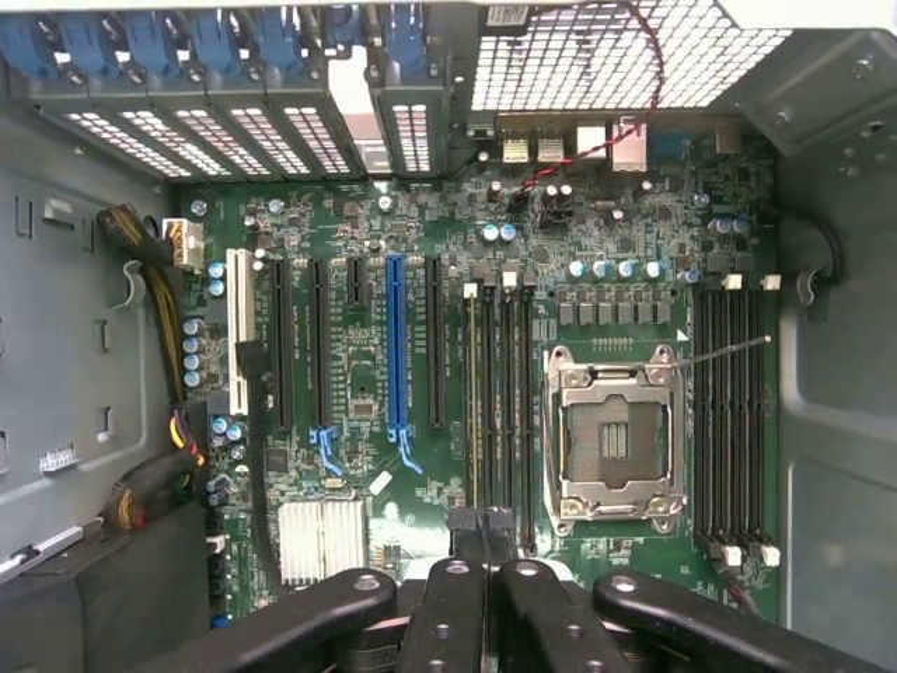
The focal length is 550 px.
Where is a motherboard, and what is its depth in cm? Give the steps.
Position in the image: (481, 340)
Endpoints: (185, 375), (775, 377)
Apparent size = sqrt((775 - 185)**2 + (377 - 375)**2) = 590 px
Actual size ~ 31.9 cm
Depth = focal length * actual size / apparent size = 550 * 31.9 / 590 = 29.7 cm
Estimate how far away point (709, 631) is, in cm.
8.6
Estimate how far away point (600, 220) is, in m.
0.30
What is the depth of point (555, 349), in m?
0.30
